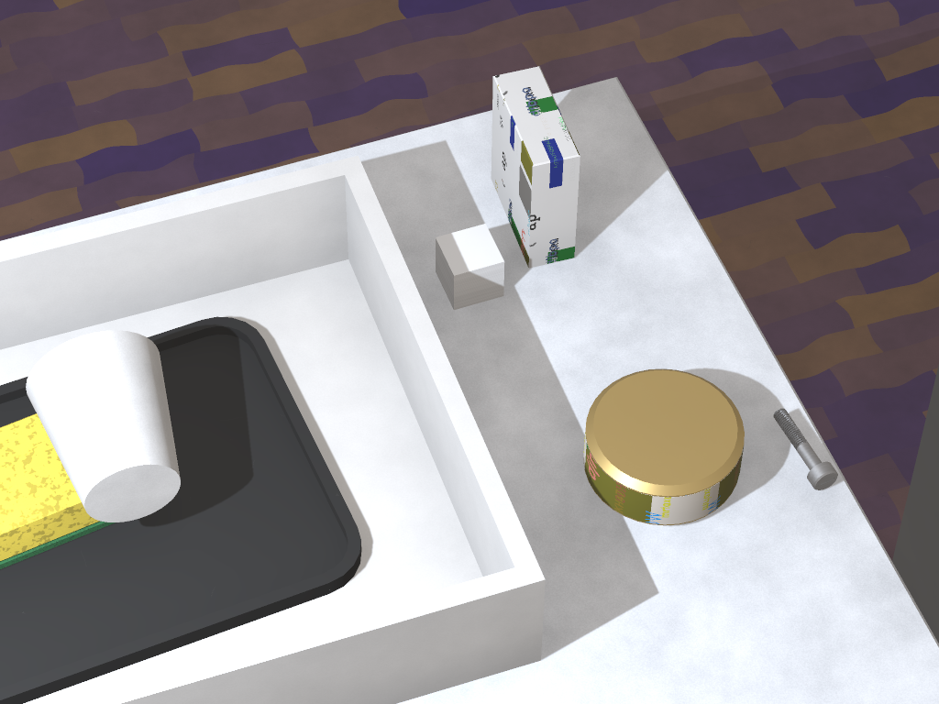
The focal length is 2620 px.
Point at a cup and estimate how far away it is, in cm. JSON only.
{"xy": [109, 422], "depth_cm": 132.1}
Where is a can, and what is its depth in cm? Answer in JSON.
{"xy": [663, 446], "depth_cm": 138.9}
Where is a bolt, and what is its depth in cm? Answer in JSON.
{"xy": [817, 468], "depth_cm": 140.6}
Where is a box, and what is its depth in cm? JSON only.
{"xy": [535, 166], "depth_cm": 144.3}
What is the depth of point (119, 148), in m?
2.552
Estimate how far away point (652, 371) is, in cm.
142.0
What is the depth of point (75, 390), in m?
1.331
